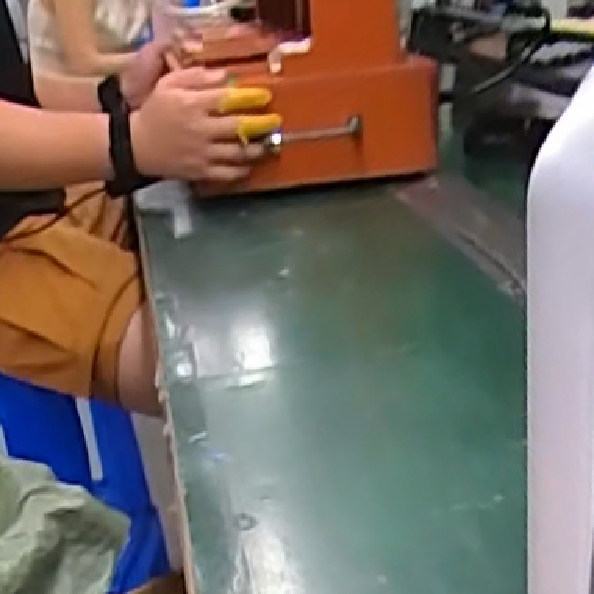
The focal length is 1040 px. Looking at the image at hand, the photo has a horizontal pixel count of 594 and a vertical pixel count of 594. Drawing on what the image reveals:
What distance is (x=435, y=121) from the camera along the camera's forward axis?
3.916 feet

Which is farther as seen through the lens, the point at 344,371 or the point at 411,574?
the point at 344,371

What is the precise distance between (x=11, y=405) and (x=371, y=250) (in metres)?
0.632

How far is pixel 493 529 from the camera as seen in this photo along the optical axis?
1.569 ft

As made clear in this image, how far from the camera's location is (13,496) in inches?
46.93

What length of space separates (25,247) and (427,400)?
74.3 centimetres

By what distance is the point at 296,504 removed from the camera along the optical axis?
1.703ft

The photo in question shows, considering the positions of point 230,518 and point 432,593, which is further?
point 230,518

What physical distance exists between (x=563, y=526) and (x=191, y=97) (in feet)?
2.880

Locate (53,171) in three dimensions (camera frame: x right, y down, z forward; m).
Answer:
(-0.267, -0.136, 1.158)

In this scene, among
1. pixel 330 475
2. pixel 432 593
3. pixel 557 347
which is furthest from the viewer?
pixel 330 475

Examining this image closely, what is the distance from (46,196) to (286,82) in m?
0.320

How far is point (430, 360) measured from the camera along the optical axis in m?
0.677

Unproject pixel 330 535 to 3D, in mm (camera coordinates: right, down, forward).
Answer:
(16, 114, 488)

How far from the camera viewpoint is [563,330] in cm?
30.5

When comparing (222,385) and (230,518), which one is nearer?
(230,518)

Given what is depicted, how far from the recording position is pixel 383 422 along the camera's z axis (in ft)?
1.967

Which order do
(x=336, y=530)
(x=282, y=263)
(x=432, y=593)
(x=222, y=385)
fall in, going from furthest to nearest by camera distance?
1. (x=282, y=263)
2. (x=222, y=385)
3. (x=336, y=530)
4. (x=432, y=593)

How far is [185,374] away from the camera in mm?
691

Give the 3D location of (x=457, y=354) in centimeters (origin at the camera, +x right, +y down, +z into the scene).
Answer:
(10.3, 3.8, 67.3)

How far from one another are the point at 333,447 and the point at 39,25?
2.439m

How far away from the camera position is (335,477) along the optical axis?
1.781 feet

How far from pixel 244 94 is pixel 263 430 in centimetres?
62.4
